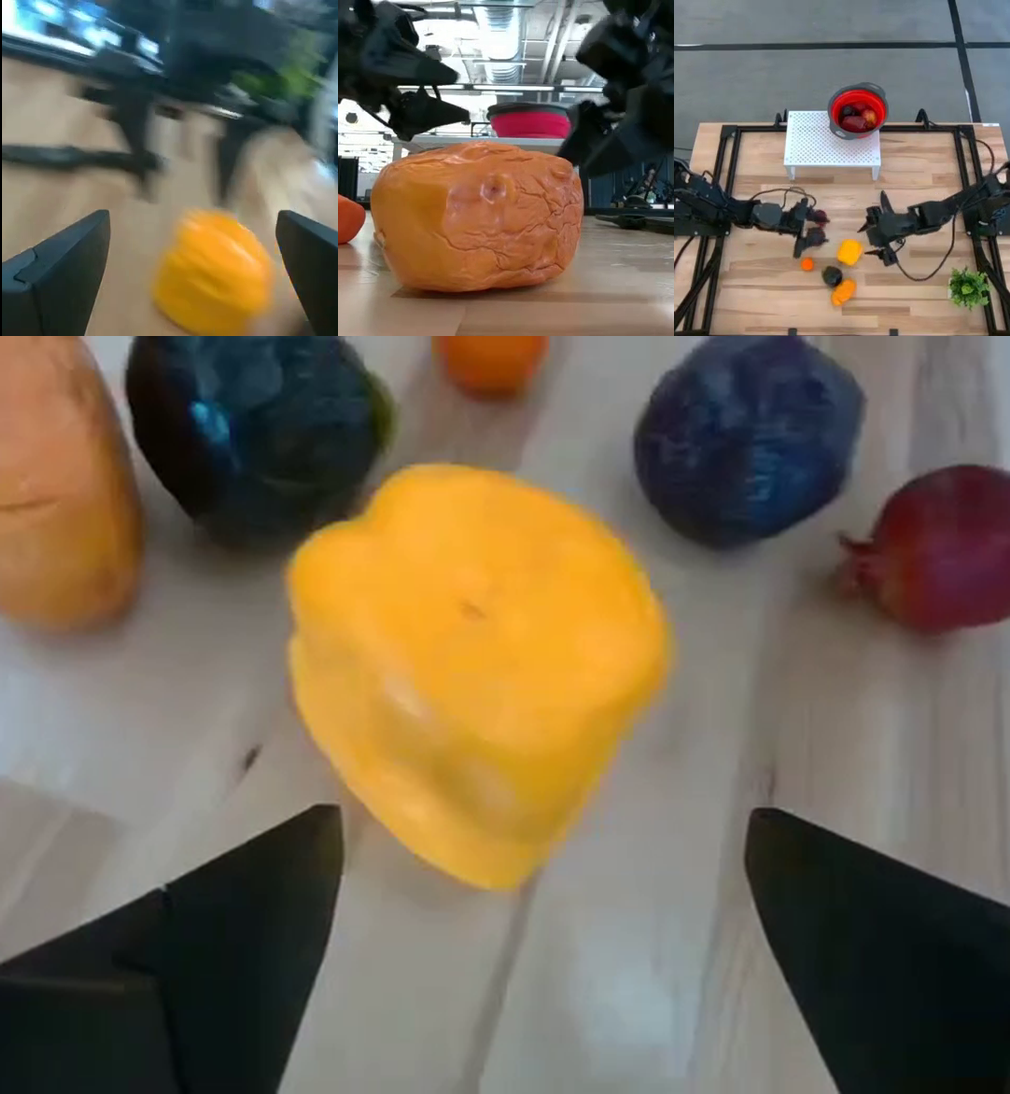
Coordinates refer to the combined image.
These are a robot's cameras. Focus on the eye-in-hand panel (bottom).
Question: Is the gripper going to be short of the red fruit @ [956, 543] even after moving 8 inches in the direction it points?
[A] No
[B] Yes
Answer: [A]

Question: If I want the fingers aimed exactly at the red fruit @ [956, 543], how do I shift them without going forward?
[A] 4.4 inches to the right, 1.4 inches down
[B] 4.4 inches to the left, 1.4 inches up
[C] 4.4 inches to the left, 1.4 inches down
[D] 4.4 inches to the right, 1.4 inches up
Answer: [D]

